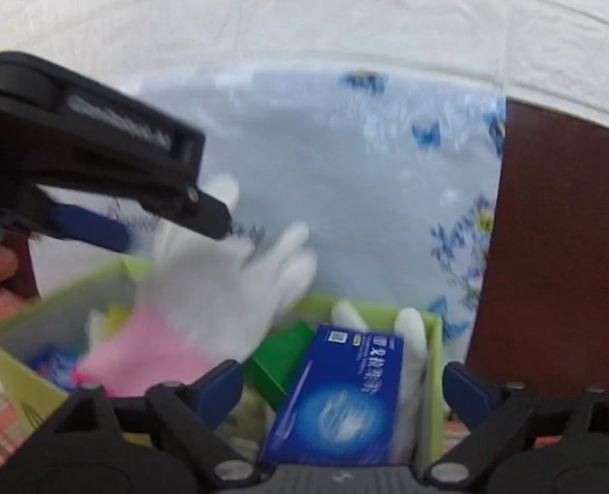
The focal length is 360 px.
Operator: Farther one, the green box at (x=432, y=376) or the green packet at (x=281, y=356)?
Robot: In terms of distance to the camera, between the green box at (x=432, y=376) and the green packet at (x=281, y=356) the larger belongs to the green packet.
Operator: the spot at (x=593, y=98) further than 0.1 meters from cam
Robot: yep
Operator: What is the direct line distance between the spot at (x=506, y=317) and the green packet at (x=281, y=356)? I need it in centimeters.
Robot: A straight line from the spot at (x=506, y=317) to the green packet at (x=281, y=356) would be 15.6 centimeters long.
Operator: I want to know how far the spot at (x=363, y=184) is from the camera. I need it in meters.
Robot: From the lens, the spot at (x=363, y=184) is about 0.234 meters away.
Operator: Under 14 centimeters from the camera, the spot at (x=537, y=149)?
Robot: nope
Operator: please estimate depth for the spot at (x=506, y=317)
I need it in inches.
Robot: The spot at (x=506, y=317) appears at a camera distance of 8.9 inches.
